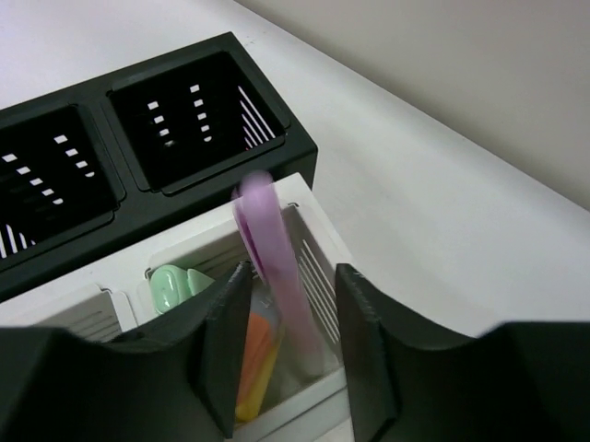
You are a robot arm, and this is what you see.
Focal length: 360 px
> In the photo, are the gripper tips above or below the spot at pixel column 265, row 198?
below
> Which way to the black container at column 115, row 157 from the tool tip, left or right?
left
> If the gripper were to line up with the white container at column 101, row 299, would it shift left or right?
left
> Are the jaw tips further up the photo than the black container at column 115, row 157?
no
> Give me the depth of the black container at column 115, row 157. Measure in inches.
roughly 7.3 inches
